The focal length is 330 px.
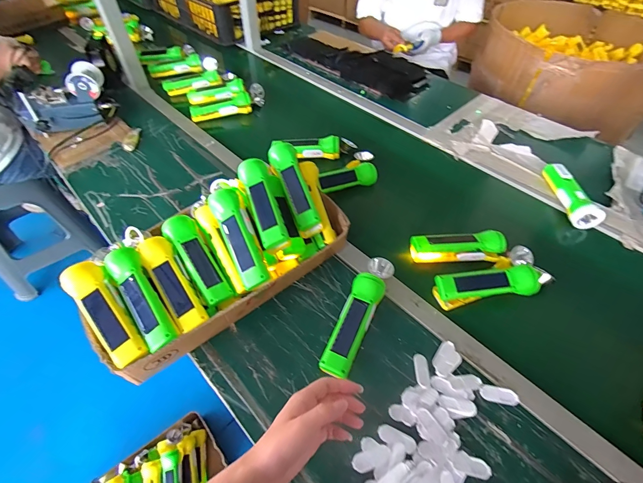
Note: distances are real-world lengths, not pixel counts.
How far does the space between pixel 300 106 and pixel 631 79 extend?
121.5 centimetres

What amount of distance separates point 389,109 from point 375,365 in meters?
0.771

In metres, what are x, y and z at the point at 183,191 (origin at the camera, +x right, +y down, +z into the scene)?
(-0.310, -0.113, 0.738)

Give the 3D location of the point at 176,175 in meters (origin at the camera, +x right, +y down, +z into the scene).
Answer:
(-0.337, -0.153, 0.766)

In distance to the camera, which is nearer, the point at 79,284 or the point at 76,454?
the point at 79,284

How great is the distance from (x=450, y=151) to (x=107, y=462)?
56.70 inches

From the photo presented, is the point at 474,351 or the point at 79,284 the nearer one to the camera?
the point at 79,284

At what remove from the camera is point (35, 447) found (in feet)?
3.569

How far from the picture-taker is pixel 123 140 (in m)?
0.841

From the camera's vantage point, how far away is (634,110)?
1268 mm

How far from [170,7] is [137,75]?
605 millimetres

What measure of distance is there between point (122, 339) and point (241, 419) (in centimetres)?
19.5

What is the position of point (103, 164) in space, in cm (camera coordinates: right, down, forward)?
(-52.0, -18.4, 78.5)

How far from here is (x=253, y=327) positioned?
54.1cm

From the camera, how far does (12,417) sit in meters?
1.118

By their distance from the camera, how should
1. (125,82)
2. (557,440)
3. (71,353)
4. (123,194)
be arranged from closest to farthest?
(557,440), (123,194), (125,82), (71,353)

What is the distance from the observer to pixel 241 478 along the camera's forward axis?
32.5 cm

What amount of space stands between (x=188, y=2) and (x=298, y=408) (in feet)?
4.896

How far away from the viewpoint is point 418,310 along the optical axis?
552 mm

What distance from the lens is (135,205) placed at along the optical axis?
27.88 inches

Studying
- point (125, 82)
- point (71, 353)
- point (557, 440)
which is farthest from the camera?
point (71, 353)

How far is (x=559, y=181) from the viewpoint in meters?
0.734

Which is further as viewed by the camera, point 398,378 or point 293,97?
point 293,97
